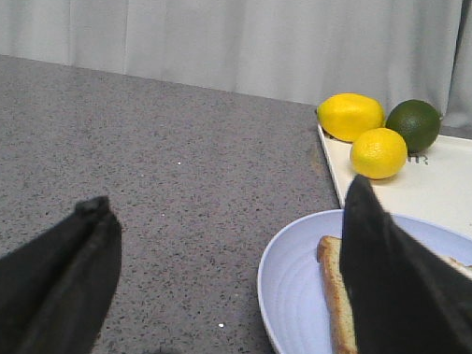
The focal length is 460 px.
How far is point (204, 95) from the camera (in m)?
0.722
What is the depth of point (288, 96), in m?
0.757
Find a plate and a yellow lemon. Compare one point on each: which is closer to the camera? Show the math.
Plate: pixel (292, 300), depth ≈ 32.4 cm
Yellow lemon: pixel (348, 113), depth ≈ 59.3 cm
Depths: 32.4 < 59.3
Closer: plate
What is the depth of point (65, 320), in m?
0.082
